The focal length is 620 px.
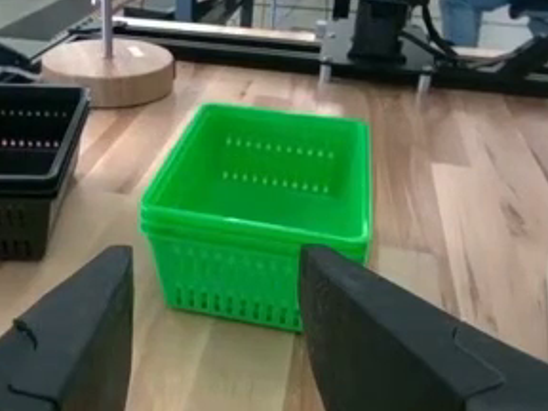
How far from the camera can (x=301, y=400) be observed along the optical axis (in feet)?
0.997

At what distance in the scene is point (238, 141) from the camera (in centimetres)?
43.8

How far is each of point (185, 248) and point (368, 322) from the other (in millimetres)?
238

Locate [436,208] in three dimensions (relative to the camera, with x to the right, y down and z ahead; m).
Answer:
(0.115, 0.001, 0.473)

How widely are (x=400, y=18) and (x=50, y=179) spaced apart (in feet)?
1.590

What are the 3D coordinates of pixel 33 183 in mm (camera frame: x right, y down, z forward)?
(-138, -12, 336)

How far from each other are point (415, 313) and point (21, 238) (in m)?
0.321

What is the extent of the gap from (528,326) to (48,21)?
12.602ft

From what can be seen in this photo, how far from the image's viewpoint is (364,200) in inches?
13.19

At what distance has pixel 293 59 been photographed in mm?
733

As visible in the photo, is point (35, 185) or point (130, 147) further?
point (130, 147)

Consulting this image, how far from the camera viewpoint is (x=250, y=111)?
0.425m

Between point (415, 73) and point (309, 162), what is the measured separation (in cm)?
31.4

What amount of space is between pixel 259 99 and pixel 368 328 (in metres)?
0.572

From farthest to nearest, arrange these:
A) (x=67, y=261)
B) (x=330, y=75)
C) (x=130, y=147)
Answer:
(x=330, y=75) > (x=130, y=147) > (x=67, y=261)

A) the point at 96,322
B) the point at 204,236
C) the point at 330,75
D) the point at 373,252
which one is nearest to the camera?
the point at 96,322

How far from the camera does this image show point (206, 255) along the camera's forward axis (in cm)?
31.6

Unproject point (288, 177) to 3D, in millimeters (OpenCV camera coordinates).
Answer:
(8, -20, 448)

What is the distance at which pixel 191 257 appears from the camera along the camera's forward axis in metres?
0.318

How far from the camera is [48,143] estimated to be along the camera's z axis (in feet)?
1.548

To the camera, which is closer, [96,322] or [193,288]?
[96,322]

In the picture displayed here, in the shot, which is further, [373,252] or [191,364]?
[373,252]

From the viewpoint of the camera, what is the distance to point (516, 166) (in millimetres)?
550
